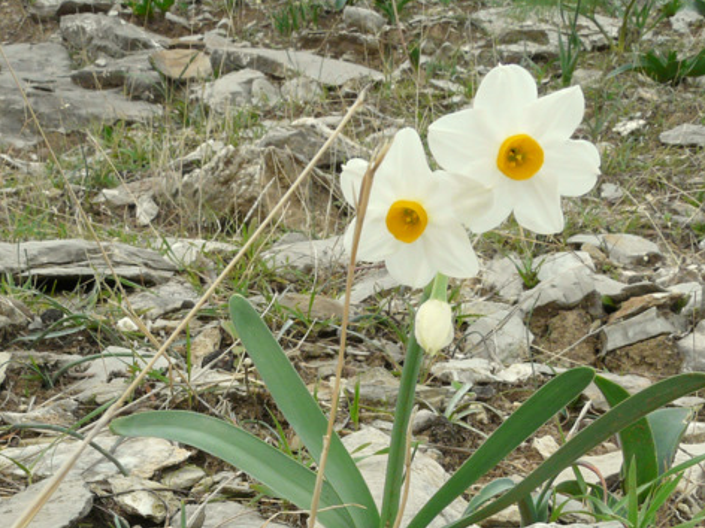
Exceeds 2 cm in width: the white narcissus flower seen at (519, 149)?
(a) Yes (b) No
(a)
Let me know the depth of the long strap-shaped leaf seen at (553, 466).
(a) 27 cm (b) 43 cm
(a)
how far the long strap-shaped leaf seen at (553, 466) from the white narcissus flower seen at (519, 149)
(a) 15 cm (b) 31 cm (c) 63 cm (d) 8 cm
(d)
